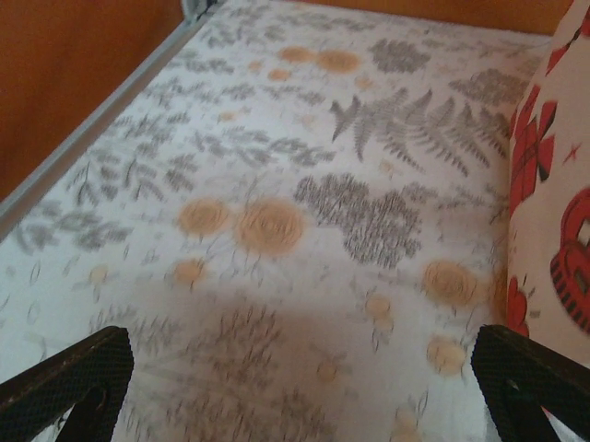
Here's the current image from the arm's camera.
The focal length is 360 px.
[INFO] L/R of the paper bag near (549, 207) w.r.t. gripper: right
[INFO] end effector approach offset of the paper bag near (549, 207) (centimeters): 6.8
